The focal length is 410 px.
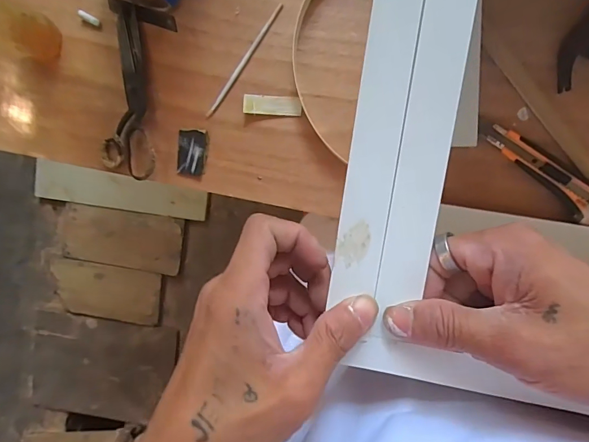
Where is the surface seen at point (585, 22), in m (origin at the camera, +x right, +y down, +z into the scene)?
(0.312, -0.213, 0.423)

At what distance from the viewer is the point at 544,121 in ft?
1.49

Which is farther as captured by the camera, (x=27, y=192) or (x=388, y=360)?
(x=27, y=192)

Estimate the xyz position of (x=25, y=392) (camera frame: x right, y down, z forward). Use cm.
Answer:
(-91.8, 58.2, 144.0)

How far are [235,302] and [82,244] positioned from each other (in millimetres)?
1309

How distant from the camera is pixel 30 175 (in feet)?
4.21

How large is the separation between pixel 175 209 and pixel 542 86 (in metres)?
1.03

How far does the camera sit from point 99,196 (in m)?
1.23

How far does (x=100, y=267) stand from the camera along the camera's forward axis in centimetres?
134.0

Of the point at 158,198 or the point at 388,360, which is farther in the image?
the point at 158,198

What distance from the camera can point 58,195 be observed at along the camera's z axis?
1272 millimetres

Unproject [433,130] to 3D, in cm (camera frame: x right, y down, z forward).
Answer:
(6.5, -4.3, 19.0)

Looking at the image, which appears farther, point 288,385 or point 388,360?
point 388,360

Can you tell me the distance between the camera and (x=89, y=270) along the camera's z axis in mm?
1346

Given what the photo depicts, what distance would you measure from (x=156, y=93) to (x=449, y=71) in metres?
0.43

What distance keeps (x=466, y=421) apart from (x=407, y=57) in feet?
0.57

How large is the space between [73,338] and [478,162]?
1.39m

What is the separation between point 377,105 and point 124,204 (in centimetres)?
117.6

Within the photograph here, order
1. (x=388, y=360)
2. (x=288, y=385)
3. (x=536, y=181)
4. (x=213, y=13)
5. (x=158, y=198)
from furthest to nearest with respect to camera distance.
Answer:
1. (x=158, y=198)
2. (x=213, y=13)
3. (x=536, y=181)
4. (x=388, y=360)
5. (x=288, y=385)

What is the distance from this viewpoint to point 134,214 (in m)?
1.25

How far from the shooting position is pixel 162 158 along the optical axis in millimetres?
526

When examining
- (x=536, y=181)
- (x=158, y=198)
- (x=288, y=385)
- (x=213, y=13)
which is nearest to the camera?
(x=288, y=385)

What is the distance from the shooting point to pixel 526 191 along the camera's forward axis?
45.5 centimetres
